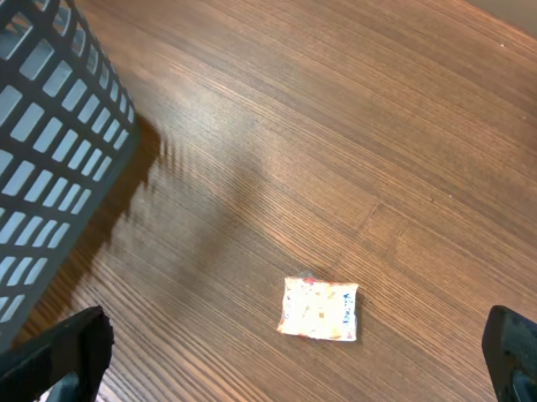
The separation between the fingertips and the packet measures 258 millimeters.
Relative to the camera, the grey plastic basket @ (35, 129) sits at a depth of 255 millimeters.
To line the gripper up with the grey plastic basket, it should move 181 millimeters to the left and 1 millimeter up.
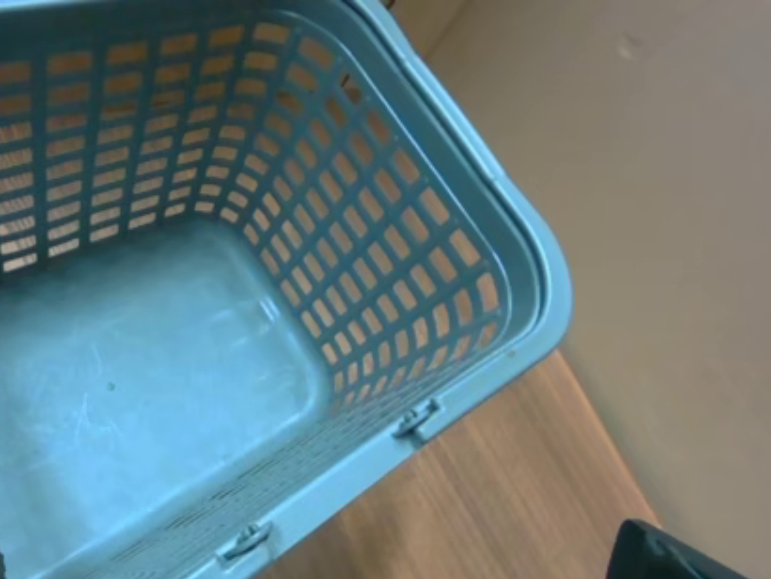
The separation between the fingertips and the grey plastic basket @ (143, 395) measures 422 millimeters.
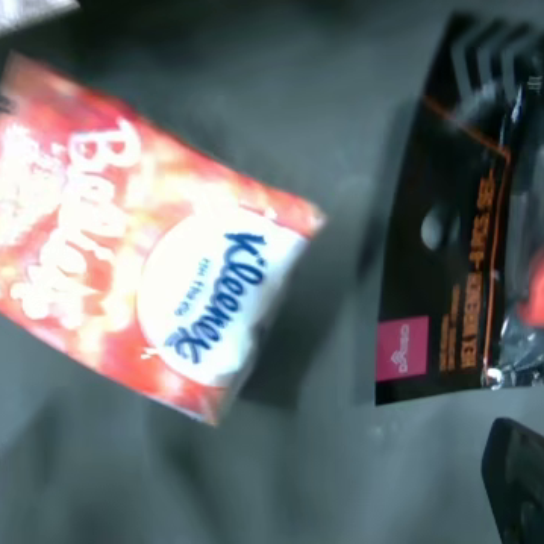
The separation between the fingertips and the red packet measures 57 millimeters.
